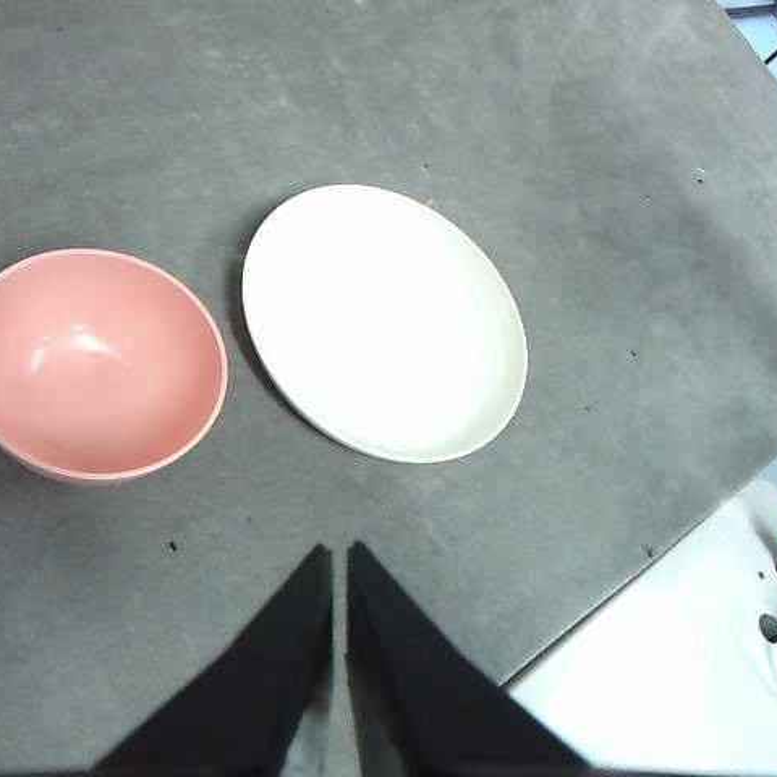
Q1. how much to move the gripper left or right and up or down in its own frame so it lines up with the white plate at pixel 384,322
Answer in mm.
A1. right 28 millimetres, then down 58 millimetres

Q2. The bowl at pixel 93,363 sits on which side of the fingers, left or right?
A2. left

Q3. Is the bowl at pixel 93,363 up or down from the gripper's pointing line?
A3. down

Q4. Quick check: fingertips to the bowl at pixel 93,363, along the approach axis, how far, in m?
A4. approx. 0.273 metres

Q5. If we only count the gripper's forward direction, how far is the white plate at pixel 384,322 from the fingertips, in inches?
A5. approx. 14.5 inches

